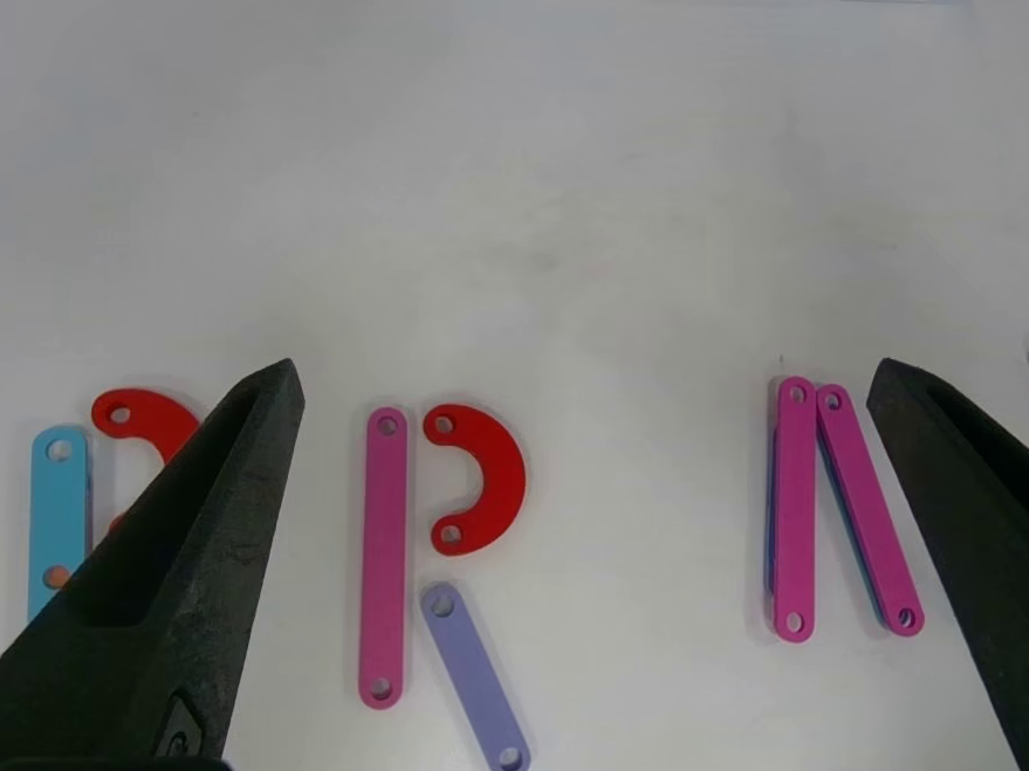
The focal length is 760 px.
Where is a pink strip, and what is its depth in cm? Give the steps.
Pixel: (897, 600)
Opposite edges: (824, 385), (908, 636)
Size in the image = sqrt((908 - 824)^2 + (636 - 385)^2) = 265 px
Physical size ≈ 13.0 cm
Distance = focal length * physical size / size in the image = 760 * 13.0 / 265 = 37.3 cm
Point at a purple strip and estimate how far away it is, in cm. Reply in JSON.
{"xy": [471, 670], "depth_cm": 32.5}
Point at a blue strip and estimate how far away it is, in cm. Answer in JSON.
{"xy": [59, 448], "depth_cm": 30.9}
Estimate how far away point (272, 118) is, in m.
0.371
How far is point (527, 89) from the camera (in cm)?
40.6
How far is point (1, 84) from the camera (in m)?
0.347
